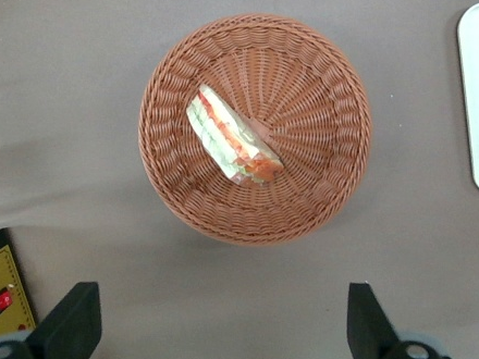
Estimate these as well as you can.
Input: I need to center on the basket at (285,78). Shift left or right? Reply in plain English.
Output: To bring the tool in line with the basket, nudge it right.
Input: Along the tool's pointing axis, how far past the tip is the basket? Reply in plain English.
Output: The along-axis distance from the fingertips to the basket works out to 42.1 cm.
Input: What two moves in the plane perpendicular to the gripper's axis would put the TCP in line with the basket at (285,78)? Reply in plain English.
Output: To center the basket at (285,78) on the tool axis, the gripper moves 5.0 cm right and 8.5 cm up.
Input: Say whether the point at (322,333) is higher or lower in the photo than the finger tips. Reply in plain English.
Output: The point at (322,333) is lower in the photo.
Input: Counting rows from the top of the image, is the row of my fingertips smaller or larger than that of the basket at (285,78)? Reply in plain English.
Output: The row number is larger for the fingertips.
